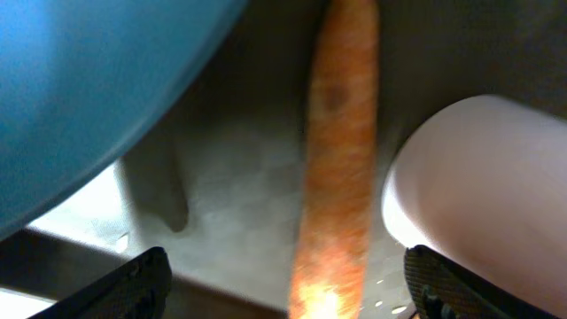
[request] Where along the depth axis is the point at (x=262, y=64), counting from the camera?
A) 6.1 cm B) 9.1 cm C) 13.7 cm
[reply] B
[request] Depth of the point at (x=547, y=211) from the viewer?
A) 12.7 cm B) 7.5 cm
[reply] B
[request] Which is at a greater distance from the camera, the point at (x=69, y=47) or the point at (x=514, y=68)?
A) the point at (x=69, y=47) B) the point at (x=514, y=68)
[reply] B
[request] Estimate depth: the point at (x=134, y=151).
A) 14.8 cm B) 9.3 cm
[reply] B
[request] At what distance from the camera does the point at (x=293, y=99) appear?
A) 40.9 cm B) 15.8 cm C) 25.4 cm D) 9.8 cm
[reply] D
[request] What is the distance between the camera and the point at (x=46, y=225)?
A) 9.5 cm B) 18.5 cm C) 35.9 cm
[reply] A
